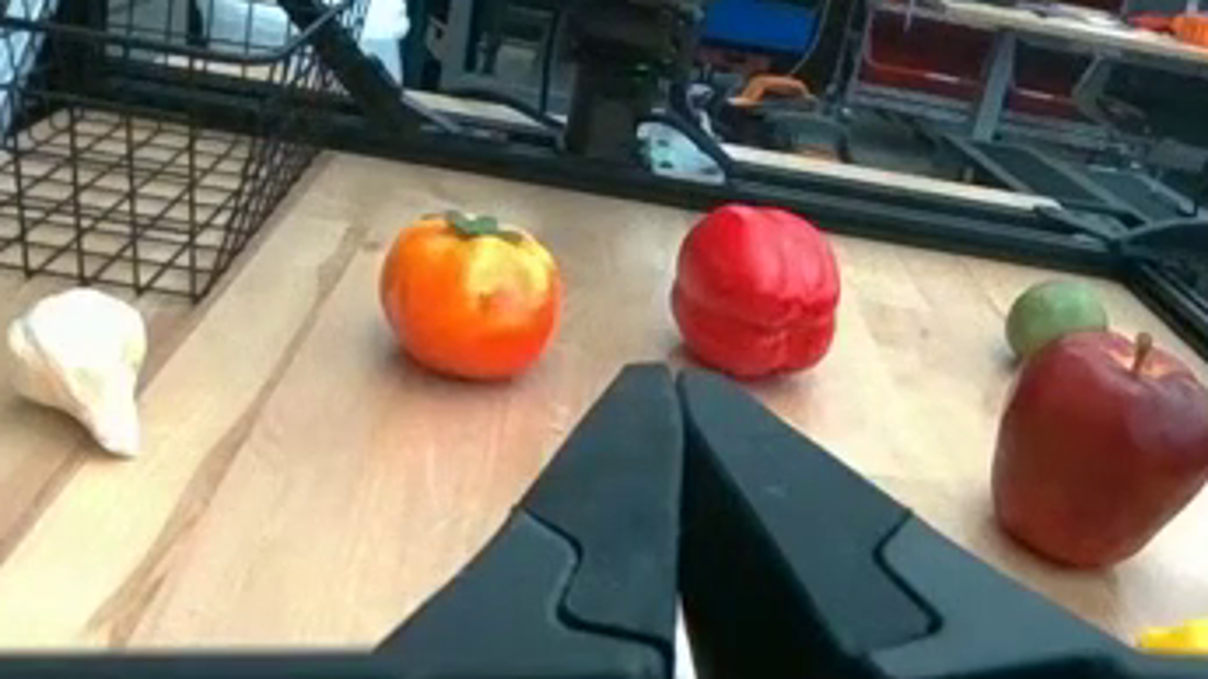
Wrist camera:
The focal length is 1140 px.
Operator: How far should the jaws open to grab the red apple in m?
Robot: 0.090
Operator: Hey, how wide's the orange tomato in m?
Robot: 0.074
Operator: From the camera, how far is the garlic bulb in m?
Robot: 0.404
Operator: What is the depth value of the orange tomato in m?
Robot: 0.471
